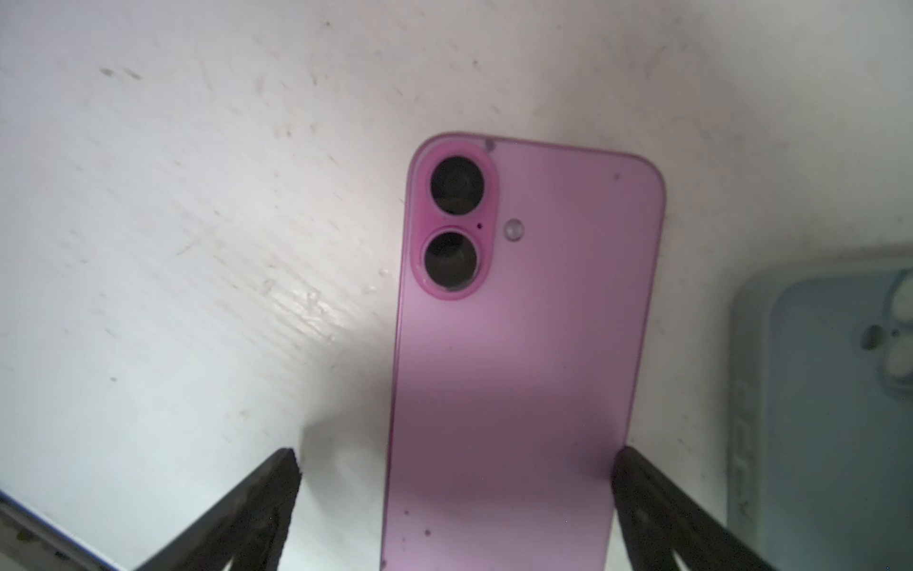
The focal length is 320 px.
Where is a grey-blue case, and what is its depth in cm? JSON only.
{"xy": [830, 420], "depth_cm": 10.5}
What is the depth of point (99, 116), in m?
0.083
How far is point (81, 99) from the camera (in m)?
0.083
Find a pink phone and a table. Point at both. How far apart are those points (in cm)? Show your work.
Pink phone: at (529, 346), depth ≈ 9.7 cm
Table: at (198, 222), depth ≈ 8.8 cm
Gap in the image plane ≈ 9.9 cm
Depth gap = 9.7 - 8.8 = 0.9 cm
Total distance = sqrt(gap in the image plane^2 + depth gap^2) = sqrt(9.9^2 + 0.9^2) = 9.9 cm
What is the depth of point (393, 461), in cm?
10.0
